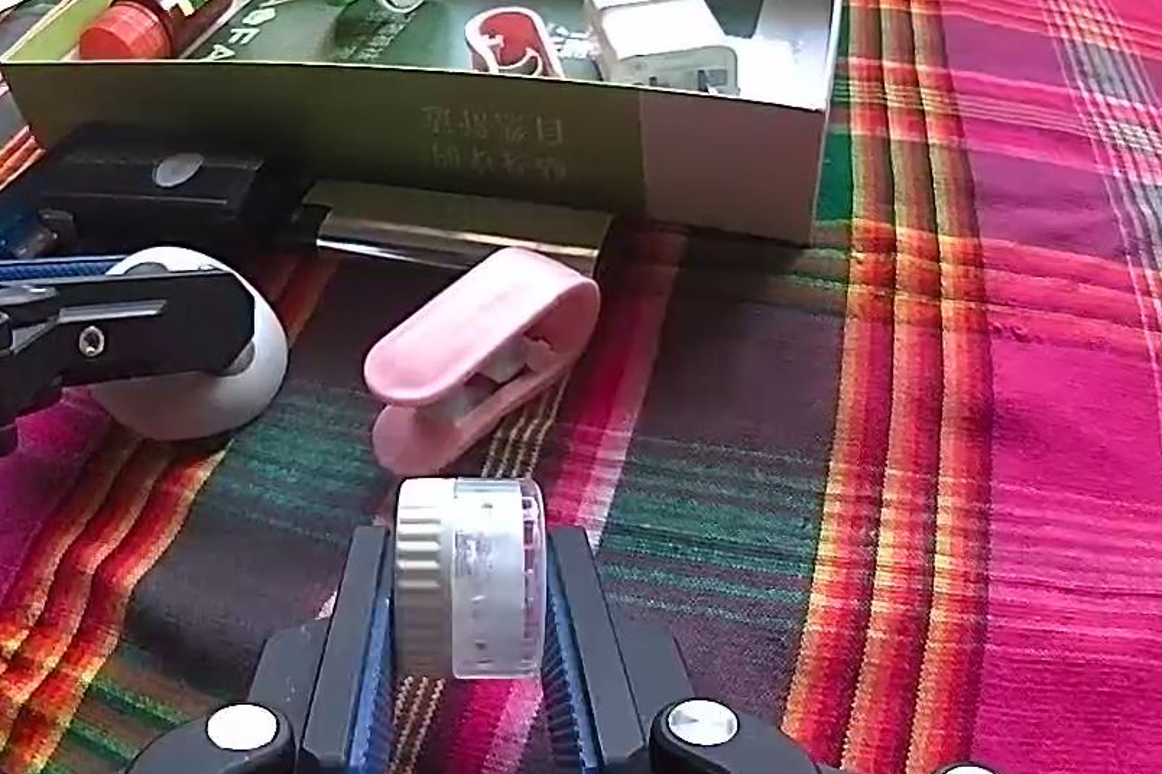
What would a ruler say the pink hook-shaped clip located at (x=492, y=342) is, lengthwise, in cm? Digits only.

4.8

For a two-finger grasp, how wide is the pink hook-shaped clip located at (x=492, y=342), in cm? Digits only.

2.5

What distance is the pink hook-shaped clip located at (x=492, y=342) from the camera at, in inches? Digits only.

5.9

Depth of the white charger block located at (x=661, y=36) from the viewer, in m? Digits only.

0.211

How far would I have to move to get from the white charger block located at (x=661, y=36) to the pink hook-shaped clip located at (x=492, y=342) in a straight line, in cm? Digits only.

10.8

